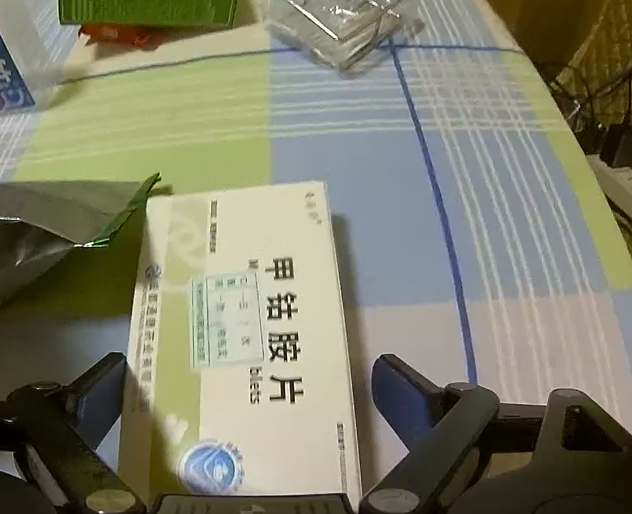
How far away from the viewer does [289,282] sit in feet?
0.474

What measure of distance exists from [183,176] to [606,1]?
2.492 ft

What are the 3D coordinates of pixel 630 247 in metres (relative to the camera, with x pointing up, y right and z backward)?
(0.010, 0.434, -0.558)

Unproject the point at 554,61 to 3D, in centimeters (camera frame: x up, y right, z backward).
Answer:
(36.4, 46.8, -78.7)

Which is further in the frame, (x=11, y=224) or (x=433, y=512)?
(x=11, y=224)

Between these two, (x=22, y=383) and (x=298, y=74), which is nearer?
(x=22, y=383)

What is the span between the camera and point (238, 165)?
0.223 m

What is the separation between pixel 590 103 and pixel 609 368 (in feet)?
2.166

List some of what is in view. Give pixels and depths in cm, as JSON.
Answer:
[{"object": "checked cloth", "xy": [479, 161], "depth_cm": 22.2}]

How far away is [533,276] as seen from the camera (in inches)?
7.38

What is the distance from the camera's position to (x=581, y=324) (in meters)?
0.175

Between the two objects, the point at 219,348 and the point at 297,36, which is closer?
the point at 219,348

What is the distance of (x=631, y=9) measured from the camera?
548 mm

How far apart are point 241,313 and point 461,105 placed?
17.8 centimetres

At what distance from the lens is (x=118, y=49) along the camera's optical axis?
283 millimetres

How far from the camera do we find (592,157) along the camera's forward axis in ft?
1.973

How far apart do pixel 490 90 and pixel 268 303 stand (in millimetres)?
194

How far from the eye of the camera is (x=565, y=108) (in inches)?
26.34
